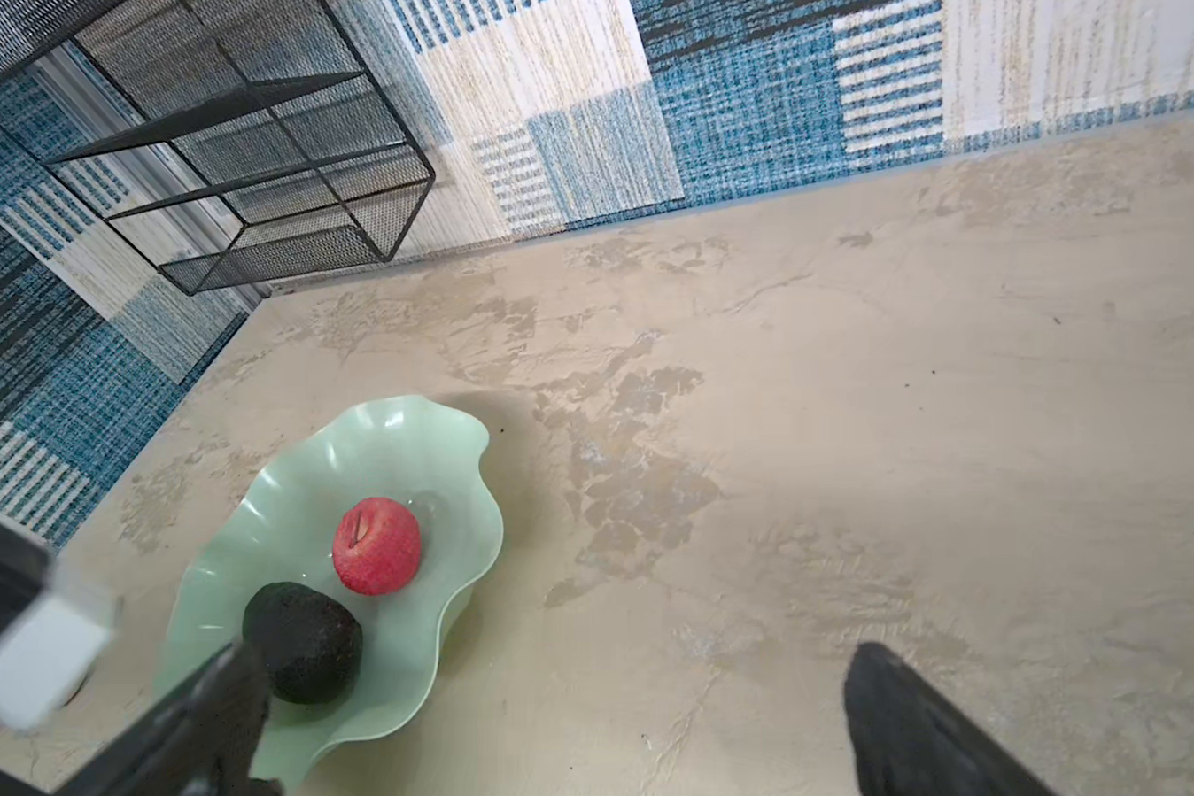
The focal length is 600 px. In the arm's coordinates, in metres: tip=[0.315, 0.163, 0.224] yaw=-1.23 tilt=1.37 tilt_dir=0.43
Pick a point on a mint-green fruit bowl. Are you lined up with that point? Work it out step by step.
Mint-green fruit bowl: pixel (400, 449)
Where the gripper would land if it went straight down: below the picture
Error right in the picture: about -0.186 m
Error up in the picture: about 0.246 m
Picture right, in the arm's axes = (cos(yaw), sin(yaw)) = (cos(-1.23), sin(-1.23)) = (0.334, -0.942)
Picture up, in the arm's axes = (-sin(yaw), cos(yaw)) = (0.942, 0.334)
Move = error right * picture right + error up * picture up = -0.186 * (0.334, -0.942) + 0.246 * (0.942, 0.334) = (0.170, 0.257) m
Target = tip + move = (0.315, 0.163) + (0.170, 0.257) = (0.485, 0.420) m
Distance to move = sqrt(0.170^2 + 0.257^2) = 0.308 m
Lined up (within 0.02 m)? 0.308 >= 0.02, so no
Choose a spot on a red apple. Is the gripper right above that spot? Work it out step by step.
Red apple: pixel (377, 541)
Where the gripper would land if it went straight down: below the picture
Error right in the picture: about -0.181 m
Error up in the picture: about 0.170 m
Picture right, in the arm's axes = (cos(yaw), sin(yaw)) = (cos(-1.23), sin(-1.23)) = (0.334, -0.942)
Picture up, in the arm's axes = (-sin(yaw), cos(yaw)) = (0.942, 0.334)
Move = error right * picture right + error up * picture up = -0.181 * (0.334, -0.942) + 0.170 * (0.942, 0.334) = (0.100, 0.227) m
Target = tip + move = (0.315, 0.163) + (0.100, 0.227) = (0.415, 0.390) m
Distance to move = sqrt(0.100^2 + 0.227^2) = 0.248 m
Lined up (within 0.02 m)? 0.248 >= 0.02, so no
